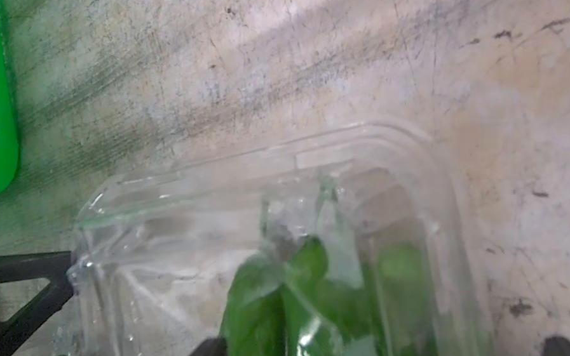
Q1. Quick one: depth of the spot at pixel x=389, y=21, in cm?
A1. 14.5 centimetres.

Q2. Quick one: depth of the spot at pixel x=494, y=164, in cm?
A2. 12.5 centimetres.

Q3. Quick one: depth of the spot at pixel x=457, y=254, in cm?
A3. 13.7 centimetres.

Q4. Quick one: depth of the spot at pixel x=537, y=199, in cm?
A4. 11.7 centimetres.

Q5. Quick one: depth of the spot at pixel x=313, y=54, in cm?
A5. 17.0 centimetres.

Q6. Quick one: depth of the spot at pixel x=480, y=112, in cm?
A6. 12.6 centimetres.

